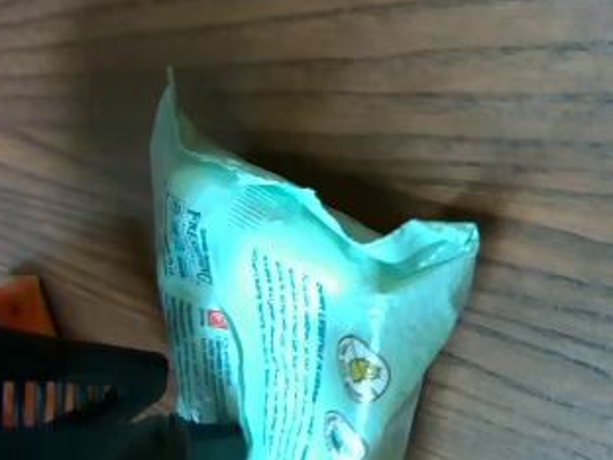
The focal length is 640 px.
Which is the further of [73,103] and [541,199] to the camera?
[73,103]

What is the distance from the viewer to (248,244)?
0.134 meters

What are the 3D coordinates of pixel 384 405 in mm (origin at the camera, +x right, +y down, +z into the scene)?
(16, 35, 128)

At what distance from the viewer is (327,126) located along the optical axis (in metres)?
0.140

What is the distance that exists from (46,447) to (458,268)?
87 millimetres

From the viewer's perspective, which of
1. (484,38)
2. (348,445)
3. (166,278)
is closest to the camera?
(484,38)

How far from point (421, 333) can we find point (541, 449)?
4.1cm

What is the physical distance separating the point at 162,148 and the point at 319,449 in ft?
0.246

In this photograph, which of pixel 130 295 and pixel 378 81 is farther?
pixel 130 295

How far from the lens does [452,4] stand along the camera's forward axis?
0.368 feet

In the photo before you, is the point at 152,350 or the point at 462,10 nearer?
the point at 462,10

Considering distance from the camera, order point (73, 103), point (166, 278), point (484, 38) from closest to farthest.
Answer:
point (484, 38), point (166, 278), point (73, 103)

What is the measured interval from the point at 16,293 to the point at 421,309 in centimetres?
16.9

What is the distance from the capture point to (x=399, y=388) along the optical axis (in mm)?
127

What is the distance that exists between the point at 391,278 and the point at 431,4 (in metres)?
0.051

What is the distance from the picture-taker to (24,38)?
20.0cm

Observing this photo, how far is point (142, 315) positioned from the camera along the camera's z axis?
0.211 metres

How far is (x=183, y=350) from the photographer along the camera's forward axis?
166 mm

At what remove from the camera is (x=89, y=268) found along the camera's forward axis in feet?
0.724

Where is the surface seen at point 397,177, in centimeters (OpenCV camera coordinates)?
(1.9, -1.1, 13.2)

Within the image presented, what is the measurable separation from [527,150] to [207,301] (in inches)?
3.13

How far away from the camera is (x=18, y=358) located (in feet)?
0.550

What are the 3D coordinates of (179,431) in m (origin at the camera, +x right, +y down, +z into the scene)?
(-0.018, 0.030, 0.100)
